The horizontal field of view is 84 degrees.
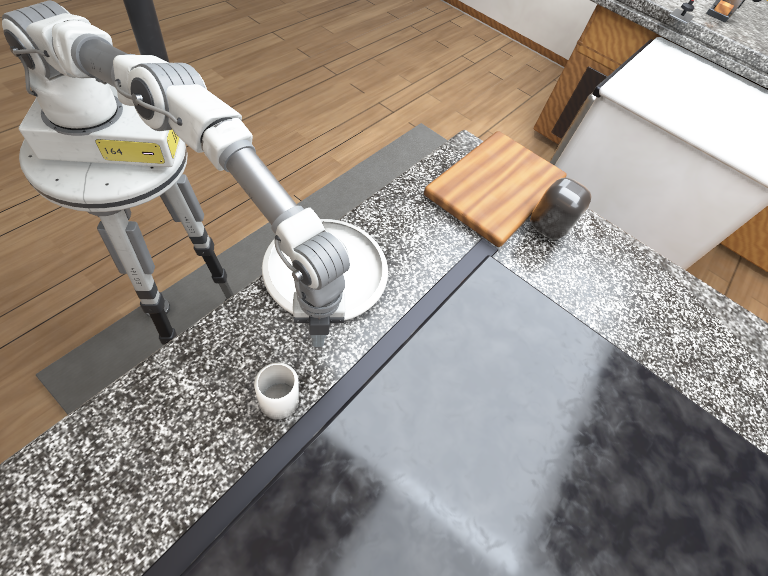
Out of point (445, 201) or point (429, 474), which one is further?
point (445, 201)

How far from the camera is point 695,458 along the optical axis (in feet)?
2.62

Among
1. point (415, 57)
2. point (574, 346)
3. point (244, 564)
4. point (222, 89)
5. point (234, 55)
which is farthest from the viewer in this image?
point (415, 57)

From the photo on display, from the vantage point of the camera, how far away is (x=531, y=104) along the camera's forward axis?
3.13m

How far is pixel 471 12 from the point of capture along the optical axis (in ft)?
12.18

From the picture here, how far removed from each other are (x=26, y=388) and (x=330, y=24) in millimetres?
3097

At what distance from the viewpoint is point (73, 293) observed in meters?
1.80

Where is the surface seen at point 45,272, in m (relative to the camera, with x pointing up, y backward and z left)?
(0.066, -1.837, 1.448)

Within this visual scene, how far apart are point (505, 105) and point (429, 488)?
2.99 metres

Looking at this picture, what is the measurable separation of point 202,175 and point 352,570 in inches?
84.11

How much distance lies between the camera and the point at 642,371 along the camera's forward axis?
2.904ft

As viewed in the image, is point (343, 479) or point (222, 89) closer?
point (343, 479)

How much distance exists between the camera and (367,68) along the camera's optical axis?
10.039 ft

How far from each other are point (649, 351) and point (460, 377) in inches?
17.81

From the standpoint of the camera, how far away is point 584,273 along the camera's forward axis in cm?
103.3

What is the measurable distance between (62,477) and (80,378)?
3.835ft

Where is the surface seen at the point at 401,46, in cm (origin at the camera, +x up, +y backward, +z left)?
(185.3, -329.5, -13.4)

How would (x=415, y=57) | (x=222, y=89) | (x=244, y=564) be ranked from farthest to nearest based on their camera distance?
(x=415, y=57) → (x=222, y=89) → (x=244, y=564)

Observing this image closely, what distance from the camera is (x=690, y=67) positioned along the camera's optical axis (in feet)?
6.56

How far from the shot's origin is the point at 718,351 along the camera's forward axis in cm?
96.6

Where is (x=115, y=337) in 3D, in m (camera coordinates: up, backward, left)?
(-0.198, -1.718, 1.074)

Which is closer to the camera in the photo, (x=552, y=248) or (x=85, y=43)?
(x=85, y=43)

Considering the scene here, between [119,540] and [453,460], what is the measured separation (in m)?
0.52
